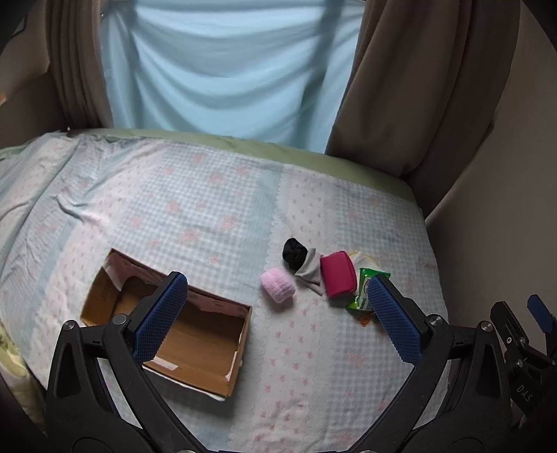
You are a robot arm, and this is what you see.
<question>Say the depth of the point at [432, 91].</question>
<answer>48 centimeters</answer>
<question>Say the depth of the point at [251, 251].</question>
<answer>51 centimeters</answer>
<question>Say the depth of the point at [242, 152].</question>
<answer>73 centimeters</answer>
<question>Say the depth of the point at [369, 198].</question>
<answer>68 centimeters</answer>
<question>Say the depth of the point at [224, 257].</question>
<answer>49 centimeters</answer>
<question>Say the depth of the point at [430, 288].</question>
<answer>49 centimeters</answer>
